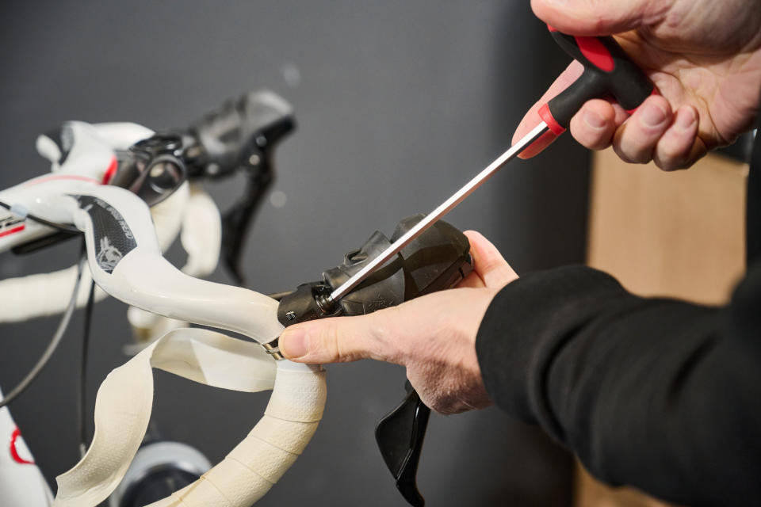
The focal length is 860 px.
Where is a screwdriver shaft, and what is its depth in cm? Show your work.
Position in the image: (437, 214)
Edges: (328, 303), (545, 125)
Size in pixels = √((545 − 328)² + (303 − 125)²) = 281 px
True size ≈ 14.5 cm
Distance from the camera = focal length × true size / size in pixels = 860 × 14.5 / 281 = 44.4 cm
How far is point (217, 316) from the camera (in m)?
0.426
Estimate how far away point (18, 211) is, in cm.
50.7
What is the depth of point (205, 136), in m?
0.630
